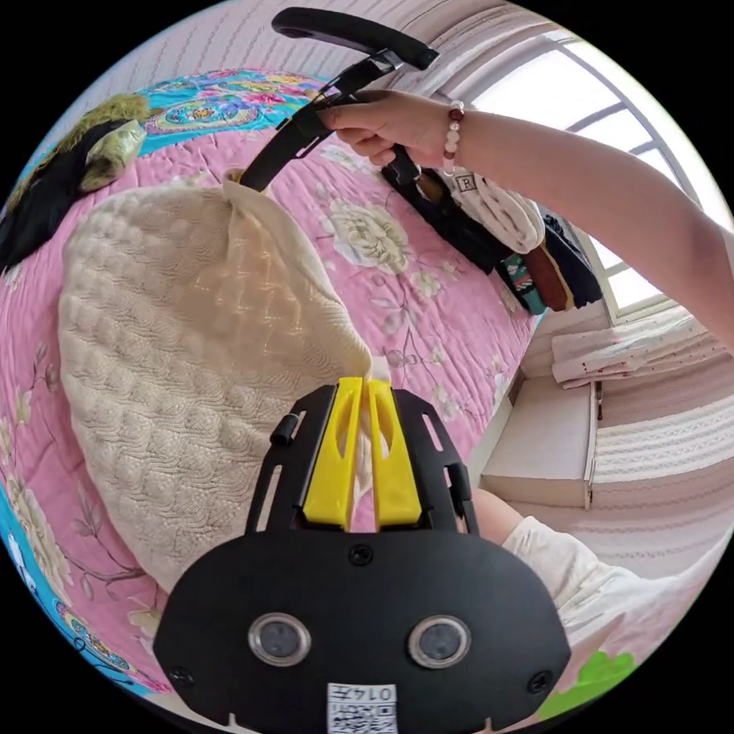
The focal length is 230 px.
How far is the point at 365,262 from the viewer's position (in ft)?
1.232

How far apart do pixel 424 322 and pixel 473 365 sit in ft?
0.490

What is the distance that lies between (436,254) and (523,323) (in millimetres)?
425

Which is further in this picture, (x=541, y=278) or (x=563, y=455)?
(x=563, y=455)

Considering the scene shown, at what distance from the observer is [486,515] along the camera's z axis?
33.4cm

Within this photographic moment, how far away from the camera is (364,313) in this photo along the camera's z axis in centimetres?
33.8

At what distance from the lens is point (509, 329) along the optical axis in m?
0.581

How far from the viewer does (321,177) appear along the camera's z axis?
37.0 cm

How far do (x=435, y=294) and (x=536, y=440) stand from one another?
1.415 metres

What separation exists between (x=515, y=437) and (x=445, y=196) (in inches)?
62.63

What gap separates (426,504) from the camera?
0.061 meters

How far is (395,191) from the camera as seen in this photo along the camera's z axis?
47.9 cm

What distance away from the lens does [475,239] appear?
1.724 feet

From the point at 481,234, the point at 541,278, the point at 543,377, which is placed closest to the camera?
the point at 481,234

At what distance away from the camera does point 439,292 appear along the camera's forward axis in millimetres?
440

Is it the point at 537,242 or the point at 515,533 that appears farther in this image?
the point at 537,242

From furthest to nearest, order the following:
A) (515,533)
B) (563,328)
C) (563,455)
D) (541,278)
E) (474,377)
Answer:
(563,328) → (563,455) → (541,278) → (474,377) → (515,533)

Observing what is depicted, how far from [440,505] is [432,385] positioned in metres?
0.319

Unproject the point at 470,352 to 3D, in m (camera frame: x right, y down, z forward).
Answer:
(0.217, -0.032, 0.445)

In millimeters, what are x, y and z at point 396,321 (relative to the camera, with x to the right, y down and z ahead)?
(48, -74, 359)

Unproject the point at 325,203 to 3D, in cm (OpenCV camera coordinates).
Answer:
(-8.0, -31.4, 36.4)

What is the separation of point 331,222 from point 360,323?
0.210 metres

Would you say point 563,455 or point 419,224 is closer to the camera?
point 419,224
